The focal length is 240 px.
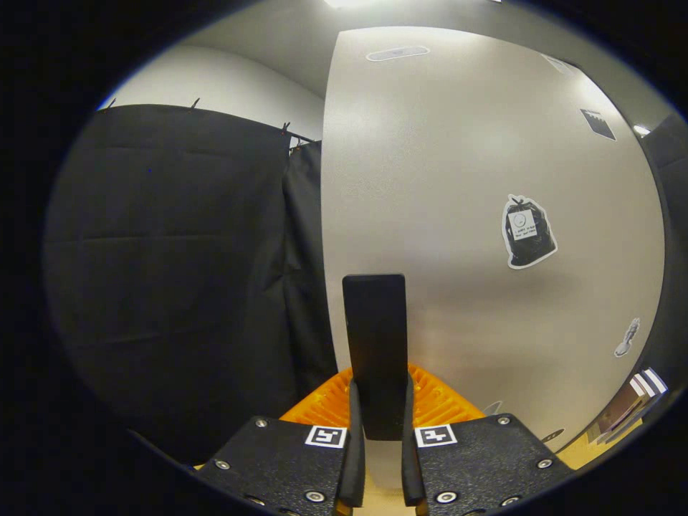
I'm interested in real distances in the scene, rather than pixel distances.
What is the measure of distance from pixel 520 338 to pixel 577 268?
0.075 meters

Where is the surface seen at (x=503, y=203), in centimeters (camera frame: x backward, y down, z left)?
(-12.3, -4.3, -10.4)

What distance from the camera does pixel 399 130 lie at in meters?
0.152

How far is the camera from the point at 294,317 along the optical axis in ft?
2.664

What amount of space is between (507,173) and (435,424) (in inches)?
6.85

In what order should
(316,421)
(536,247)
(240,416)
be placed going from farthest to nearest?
1. (240,416)
2. (536,247)
3. (316,421)

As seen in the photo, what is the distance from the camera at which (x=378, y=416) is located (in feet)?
0.382

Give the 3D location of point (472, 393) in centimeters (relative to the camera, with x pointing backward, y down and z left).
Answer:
(-13.5, 12.7, -9.9)

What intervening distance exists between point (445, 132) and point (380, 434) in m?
0.254

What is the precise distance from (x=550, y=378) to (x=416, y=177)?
22.1 centimetres

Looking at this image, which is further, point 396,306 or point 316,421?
point 396,306

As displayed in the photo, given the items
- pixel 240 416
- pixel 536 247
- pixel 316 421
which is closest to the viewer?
pixel 316 421

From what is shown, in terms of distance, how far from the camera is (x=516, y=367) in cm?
12.0

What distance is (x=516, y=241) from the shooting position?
0.393 ft

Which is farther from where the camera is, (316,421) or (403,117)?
(403,117)

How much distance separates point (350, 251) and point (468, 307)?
9.8 centimetres

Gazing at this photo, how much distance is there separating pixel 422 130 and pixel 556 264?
15.1 centimetres

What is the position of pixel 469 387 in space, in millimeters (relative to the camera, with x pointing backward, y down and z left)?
(-137, 119, -95)

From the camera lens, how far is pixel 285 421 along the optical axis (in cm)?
7.0

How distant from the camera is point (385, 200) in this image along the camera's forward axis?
160 mm

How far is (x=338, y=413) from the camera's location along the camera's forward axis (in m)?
0.085

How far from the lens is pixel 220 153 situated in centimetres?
55.0
